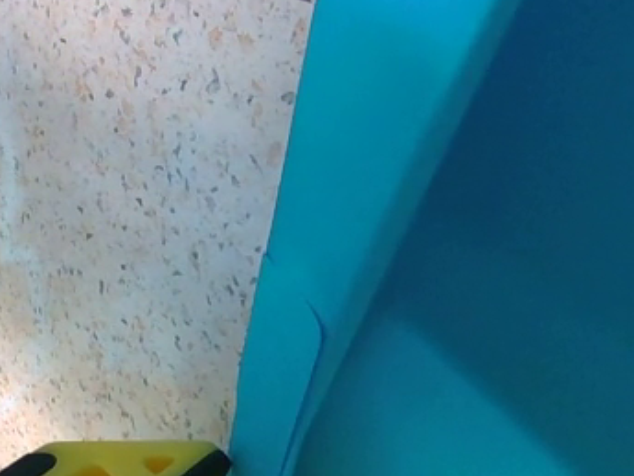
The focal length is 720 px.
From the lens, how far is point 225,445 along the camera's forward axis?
0.548 ft

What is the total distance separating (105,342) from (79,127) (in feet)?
0.198

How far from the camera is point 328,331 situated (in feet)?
0.448

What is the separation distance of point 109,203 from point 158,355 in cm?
4.1

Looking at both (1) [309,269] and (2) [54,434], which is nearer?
(1) [309,269]

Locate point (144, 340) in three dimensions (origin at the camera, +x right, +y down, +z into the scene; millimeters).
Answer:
(-45, 27, 184)

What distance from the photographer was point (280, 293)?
5.62 inches

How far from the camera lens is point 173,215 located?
0.533 ft

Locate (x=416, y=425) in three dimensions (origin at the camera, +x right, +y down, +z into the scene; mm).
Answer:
(17, 32, 123)

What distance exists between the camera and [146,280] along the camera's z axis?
0.177 m

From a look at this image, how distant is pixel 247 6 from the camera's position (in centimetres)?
13.3

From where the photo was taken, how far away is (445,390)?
117mm

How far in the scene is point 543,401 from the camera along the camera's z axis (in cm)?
10.5

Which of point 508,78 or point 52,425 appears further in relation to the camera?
point 52,425

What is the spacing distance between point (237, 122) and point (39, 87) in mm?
85

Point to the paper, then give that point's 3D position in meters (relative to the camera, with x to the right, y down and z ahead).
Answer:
[583, 296], at (0.035, 0.008, 0.098)

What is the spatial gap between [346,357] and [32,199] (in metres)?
0.128

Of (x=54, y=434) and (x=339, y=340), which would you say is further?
(x=54, y=434)
